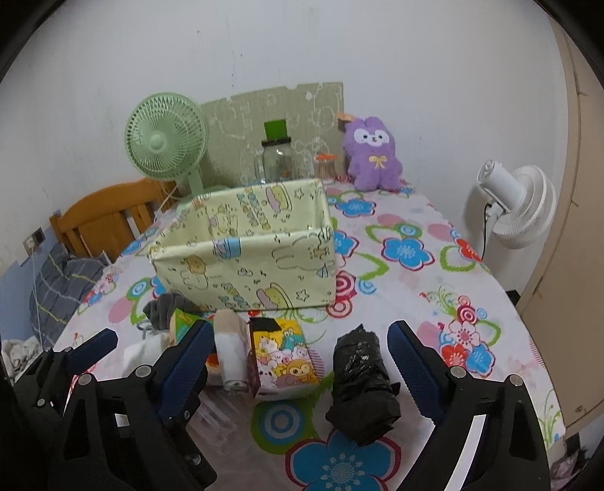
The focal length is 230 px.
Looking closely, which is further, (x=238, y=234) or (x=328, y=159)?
(x=328, y=159)

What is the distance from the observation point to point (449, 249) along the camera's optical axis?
307 millimetres

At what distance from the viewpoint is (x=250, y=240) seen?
19.8 cm

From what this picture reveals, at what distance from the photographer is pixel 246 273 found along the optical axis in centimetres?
22.2

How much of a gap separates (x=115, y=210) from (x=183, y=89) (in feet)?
1.742

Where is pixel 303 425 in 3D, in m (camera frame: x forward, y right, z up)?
(0.150, 0.003, -0.132)

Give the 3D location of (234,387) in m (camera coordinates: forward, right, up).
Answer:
(0.154, -0.050, -0.098)

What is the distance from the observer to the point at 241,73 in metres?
0.475

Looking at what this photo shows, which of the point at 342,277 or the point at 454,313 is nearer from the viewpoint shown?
the point at 454,313

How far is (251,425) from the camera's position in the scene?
152 millimetres

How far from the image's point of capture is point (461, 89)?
0.434m

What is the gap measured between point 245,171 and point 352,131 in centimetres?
33.1

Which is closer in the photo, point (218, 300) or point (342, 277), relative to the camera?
point (218, 300)

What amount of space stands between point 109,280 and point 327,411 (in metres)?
0.447

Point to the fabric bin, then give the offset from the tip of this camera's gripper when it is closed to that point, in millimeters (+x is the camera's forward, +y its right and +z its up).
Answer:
[245, 264], offset (87, -53, 31)

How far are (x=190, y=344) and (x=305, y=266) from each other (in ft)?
0.471

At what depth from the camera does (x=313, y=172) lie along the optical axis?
0.646 metres

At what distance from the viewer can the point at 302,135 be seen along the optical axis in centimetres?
58.7
